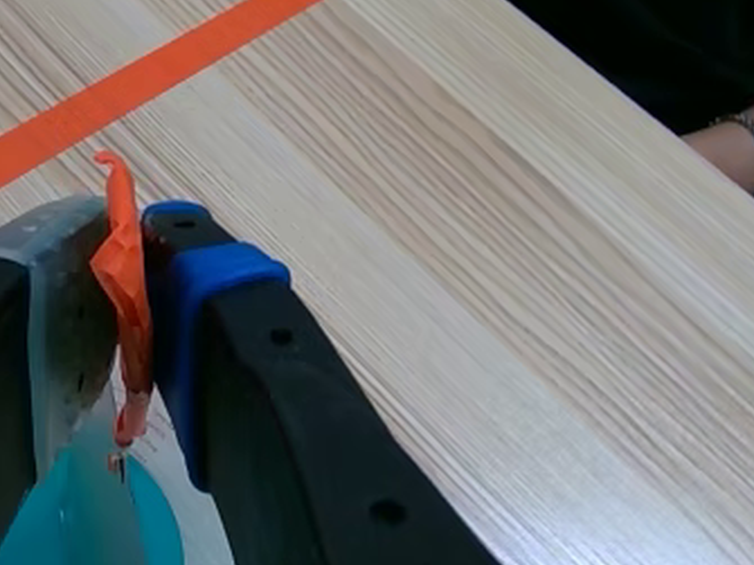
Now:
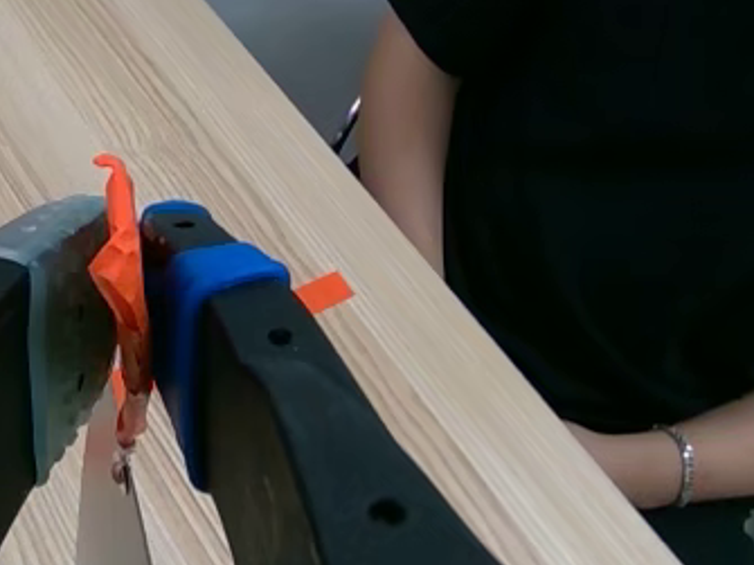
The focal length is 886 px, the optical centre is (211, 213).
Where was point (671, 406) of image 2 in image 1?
[739, 85]
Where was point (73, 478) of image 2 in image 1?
hidden
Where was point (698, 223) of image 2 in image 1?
out of view
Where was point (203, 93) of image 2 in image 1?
out of view
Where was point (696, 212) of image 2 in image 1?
out of view
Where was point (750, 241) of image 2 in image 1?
out of view
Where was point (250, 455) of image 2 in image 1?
on the gripper
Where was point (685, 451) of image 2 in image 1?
out of view
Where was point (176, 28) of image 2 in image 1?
out of view
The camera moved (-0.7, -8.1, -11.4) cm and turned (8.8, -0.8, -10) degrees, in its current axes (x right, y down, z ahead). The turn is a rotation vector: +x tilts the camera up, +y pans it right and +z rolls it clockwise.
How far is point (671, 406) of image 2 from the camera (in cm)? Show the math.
Match in image 1: (739, 85)
Lens distortion: too large to triangulate
Depth ≈ 68.7 cm
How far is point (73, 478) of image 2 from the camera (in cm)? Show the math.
Match in image 1: hidden, so can't triangulate
Depth ≈ 43.0 cm
